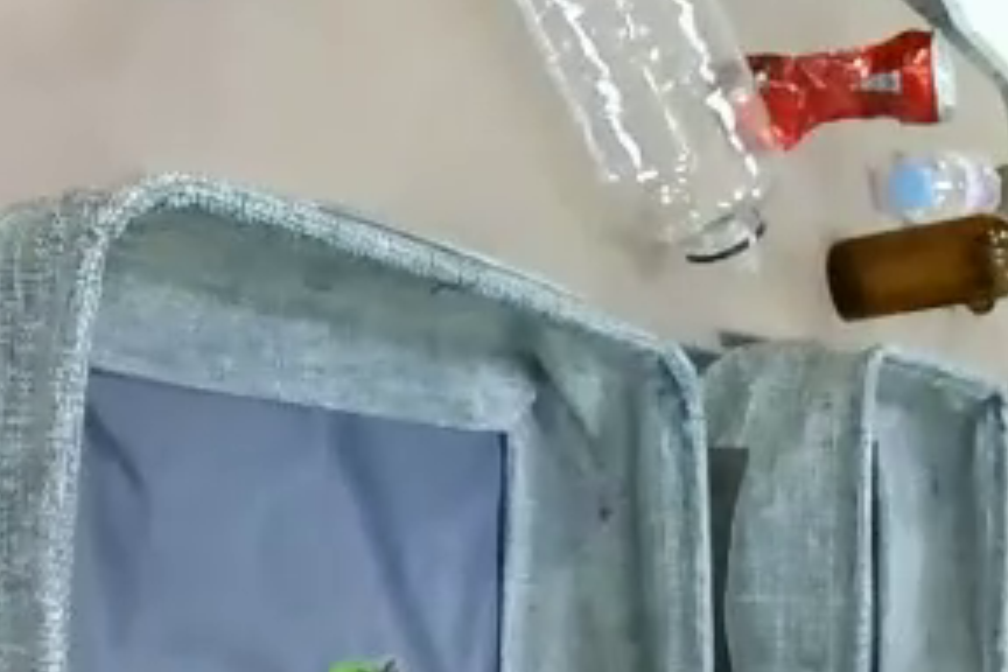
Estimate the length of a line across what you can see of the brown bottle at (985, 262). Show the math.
Real size ≈ 5.7 cm
Edge pixels: (983, 217), (988, 308)
Size in the image = √((988 - 983)² + (308 - 217)²) = 91 px
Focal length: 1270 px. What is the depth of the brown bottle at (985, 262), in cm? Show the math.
Distance from the camera = focal length × real size / size in the image = 1270 × 5.7 / 91 = 79.5 cm
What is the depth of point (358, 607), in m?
0.422
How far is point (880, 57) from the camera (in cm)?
64.1
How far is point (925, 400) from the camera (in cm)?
76.6
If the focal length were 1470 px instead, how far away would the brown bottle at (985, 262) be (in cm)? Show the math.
Distance from the camera = focal length × real size / size in the image = 1470 × 5.7 / 91 = 92.1 cm
